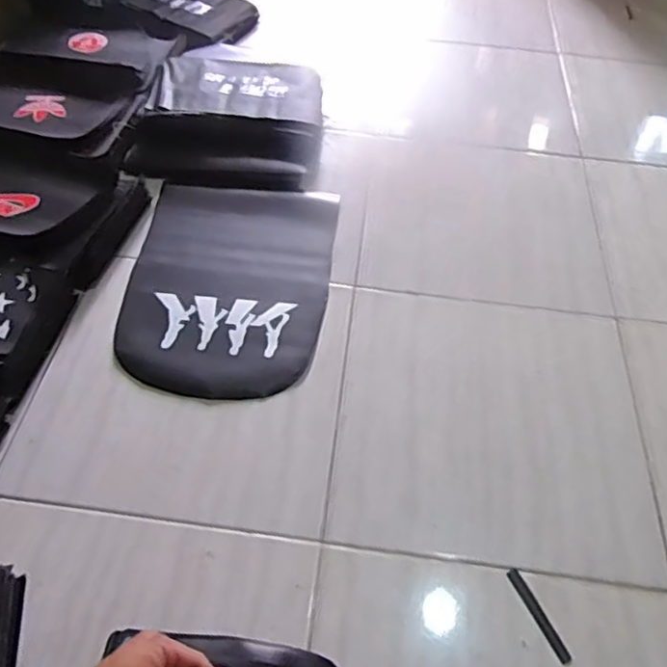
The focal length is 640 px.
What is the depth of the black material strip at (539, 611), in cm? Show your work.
Edge pixels: (510, 569), (569, 665)
Real size ≈ 12.2 cm
Size in pixels = √((569 - 510)² + (665 - 569)²) = 113 px
Depth = focal length · real size / size in pixels = 640 · 12.2 / 113 = 69.1 cm
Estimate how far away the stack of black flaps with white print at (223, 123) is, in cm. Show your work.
Edge pixels: (135, 123), (323, 121)
Real size ≈ 34.4 cm
Size in pixels = √((323 - 135)² + (123 - 121)²) = 188 px
Depth = focal length · real size / size in pixels = 640 · 34.4 / 188 = 117.1 cm
